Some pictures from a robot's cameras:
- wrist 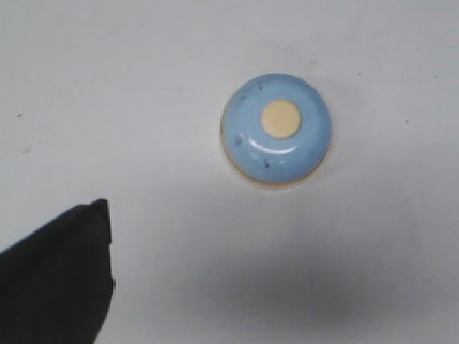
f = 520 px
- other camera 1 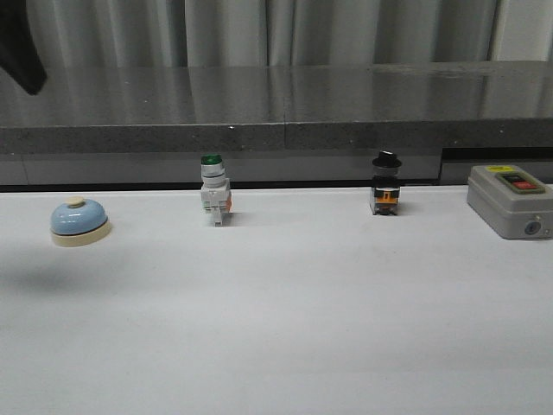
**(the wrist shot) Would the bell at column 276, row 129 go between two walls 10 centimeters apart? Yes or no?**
Yes.

